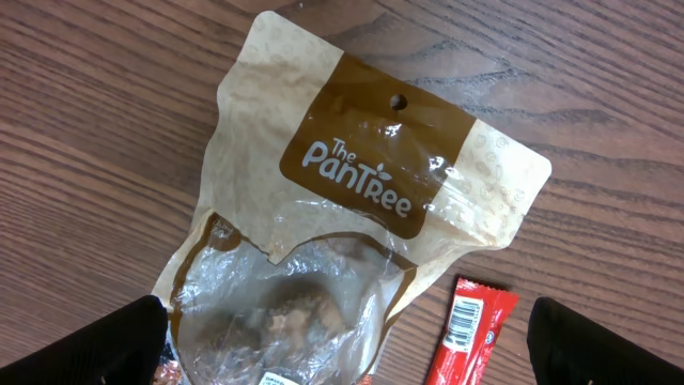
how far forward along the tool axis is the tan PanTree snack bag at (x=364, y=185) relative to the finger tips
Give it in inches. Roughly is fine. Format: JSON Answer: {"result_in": 3}
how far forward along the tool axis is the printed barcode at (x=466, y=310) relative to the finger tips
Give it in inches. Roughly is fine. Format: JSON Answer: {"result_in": 3}
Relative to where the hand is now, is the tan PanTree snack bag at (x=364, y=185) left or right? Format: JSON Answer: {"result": "right"}
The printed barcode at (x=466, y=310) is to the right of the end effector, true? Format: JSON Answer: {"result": true}
